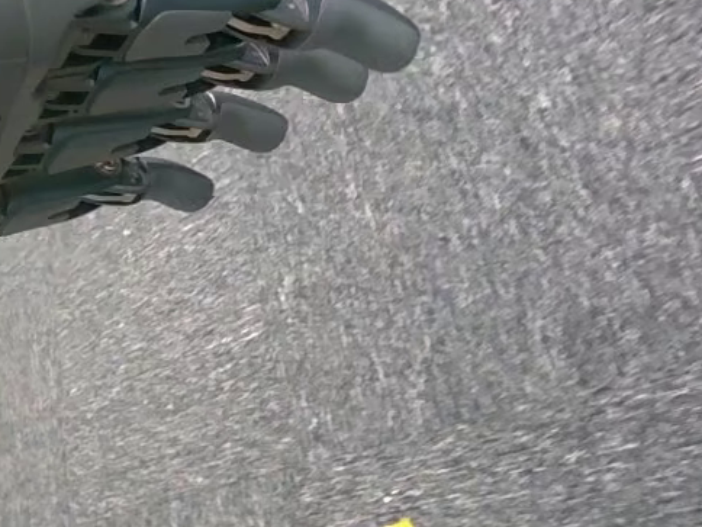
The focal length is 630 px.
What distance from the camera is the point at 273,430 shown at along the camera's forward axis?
0.577 meters

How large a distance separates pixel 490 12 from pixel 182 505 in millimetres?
543

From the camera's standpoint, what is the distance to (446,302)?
523mm

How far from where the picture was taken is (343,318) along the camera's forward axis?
0.564 metres

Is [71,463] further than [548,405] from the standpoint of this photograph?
Yes

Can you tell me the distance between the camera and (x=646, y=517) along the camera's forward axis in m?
0.433

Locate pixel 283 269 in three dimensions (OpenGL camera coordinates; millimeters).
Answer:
(-67, -6, -604)

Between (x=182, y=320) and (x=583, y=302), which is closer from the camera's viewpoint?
(x=583, y=302)

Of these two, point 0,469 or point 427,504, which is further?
point 0,469

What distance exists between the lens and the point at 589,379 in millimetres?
464

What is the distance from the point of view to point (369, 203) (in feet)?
1.882

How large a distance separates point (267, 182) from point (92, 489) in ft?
1.305

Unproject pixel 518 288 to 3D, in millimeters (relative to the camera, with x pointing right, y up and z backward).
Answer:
(126, -19, -499)

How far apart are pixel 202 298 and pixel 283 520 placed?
235 millimetres

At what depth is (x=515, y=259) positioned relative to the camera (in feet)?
1.652

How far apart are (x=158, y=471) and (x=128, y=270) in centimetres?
23.0

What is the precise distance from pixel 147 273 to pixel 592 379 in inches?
18.36

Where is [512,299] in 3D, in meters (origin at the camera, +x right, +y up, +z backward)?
(0.121, -0.028, -0.499)

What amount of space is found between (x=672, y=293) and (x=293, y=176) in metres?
0.338

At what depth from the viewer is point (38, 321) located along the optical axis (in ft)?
2.537

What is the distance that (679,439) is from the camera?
0.434m
